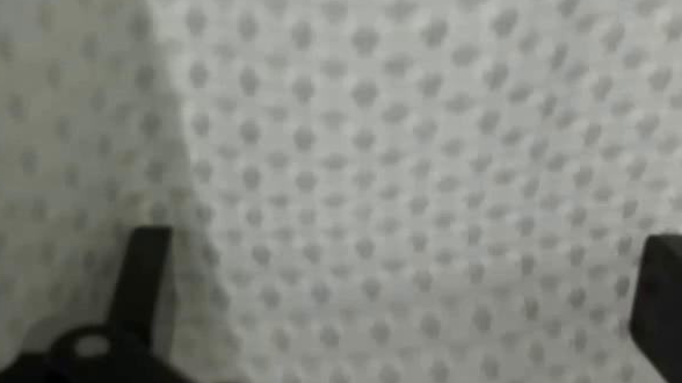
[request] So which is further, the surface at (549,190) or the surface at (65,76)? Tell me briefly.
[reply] The surface at (549,190).
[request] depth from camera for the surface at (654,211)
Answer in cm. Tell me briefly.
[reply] Maybe 17.7 cm.
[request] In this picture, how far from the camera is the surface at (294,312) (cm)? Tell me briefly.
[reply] About 17.9 cm from the camera.
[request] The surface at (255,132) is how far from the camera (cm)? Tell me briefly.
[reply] About 16.1 cm from the camera.
